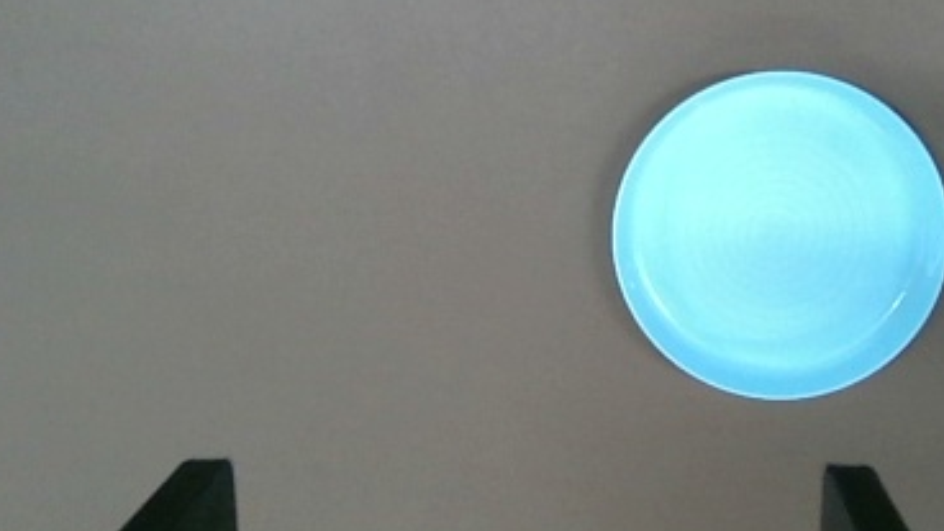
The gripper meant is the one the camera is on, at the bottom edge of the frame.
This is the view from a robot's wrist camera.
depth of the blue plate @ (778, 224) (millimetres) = 566
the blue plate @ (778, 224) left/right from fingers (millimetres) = 116 right
